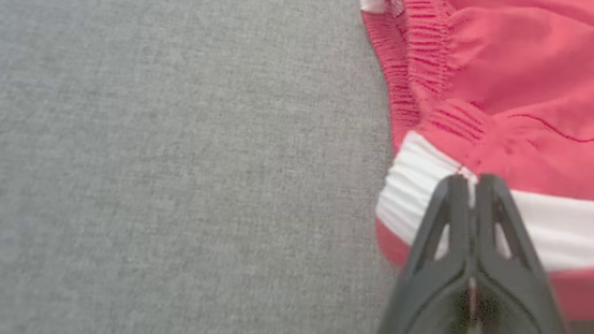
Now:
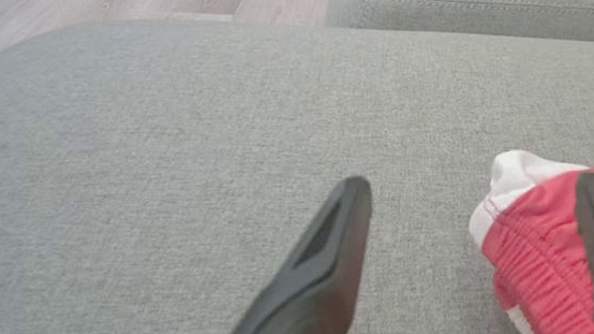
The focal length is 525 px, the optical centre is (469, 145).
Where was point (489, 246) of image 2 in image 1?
moved
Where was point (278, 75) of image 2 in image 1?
out of view
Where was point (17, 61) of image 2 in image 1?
out of view
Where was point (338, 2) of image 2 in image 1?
out of view
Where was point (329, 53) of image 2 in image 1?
out of view
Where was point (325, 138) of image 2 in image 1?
out of view
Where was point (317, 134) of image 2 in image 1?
out of view
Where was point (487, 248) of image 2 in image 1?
moved
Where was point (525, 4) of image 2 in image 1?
out of view
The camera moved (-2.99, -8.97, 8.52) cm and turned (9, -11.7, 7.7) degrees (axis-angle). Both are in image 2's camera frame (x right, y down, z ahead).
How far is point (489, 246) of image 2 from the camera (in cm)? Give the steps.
Same point in image 1: it moved, so can't triangulate
Depth by eye: about 17.2 cm
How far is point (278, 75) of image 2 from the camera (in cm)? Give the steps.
Same point in image 1: out of view, so can't triangulate
Depth by eye: about 31.9 cm
